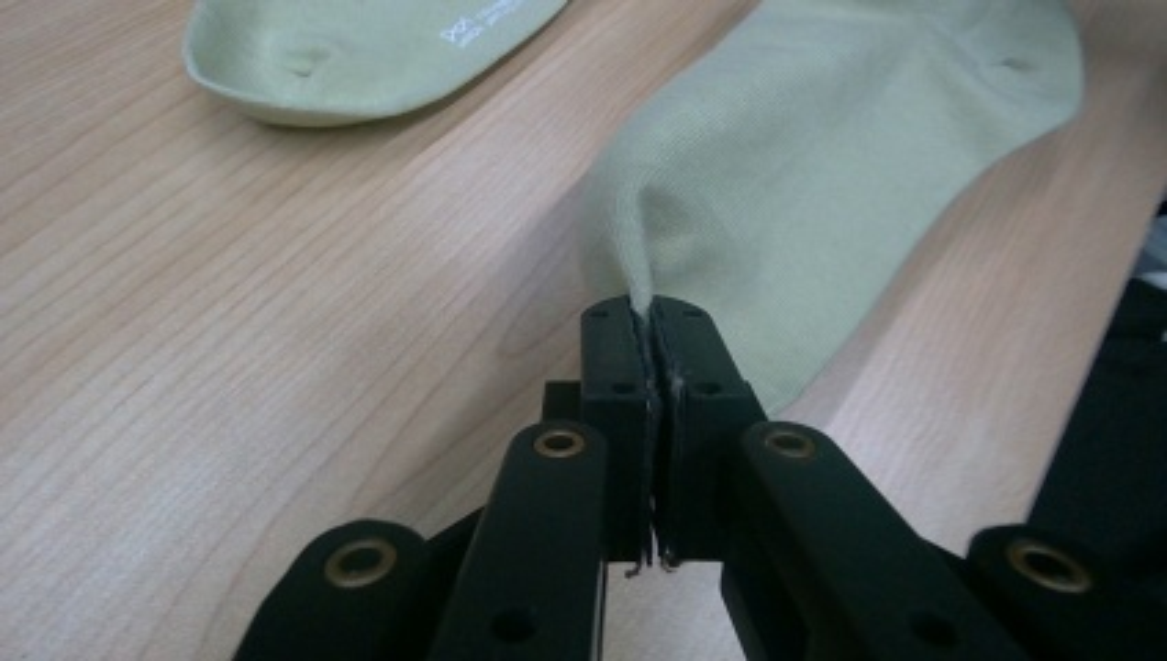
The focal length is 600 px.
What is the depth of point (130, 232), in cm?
15.1
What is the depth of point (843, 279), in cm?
15.0
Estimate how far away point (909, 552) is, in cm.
5.6
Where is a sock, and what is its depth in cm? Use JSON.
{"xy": [317, 61], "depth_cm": 18.1}
